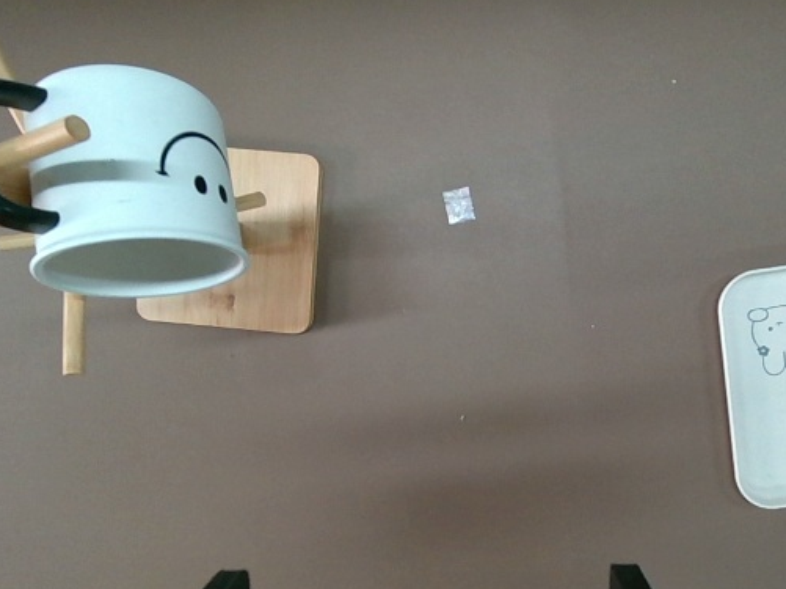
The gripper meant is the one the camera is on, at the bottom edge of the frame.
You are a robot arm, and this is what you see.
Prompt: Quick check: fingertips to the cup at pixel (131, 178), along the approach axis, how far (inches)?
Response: 4.4in

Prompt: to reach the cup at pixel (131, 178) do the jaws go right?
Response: no

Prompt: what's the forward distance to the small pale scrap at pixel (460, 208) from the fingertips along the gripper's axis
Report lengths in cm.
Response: 39.6cm

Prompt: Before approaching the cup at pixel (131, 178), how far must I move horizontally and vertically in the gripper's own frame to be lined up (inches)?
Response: 5.5in left, then 5.1in up

